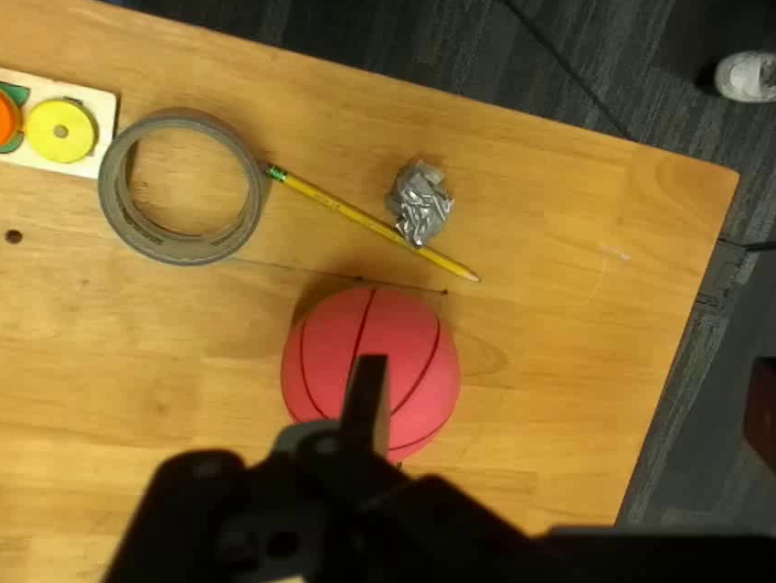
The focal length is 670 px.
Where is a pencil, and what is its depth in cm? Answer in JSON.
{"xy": [281, 176], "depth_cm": 45.0}
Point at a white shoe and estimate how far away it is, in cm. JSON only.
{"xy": [748, 78], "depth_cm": 134.0}
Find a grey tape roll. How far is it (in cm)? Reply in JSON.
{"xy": [171, 247], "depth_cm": 41.7}
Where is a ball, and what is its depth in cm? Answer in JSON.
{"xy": [370, 320], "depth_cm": 41.4}
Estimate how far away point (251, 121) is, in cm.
44.0
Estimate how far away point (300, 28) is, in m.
1.239
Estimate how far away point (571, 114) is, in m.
1.428
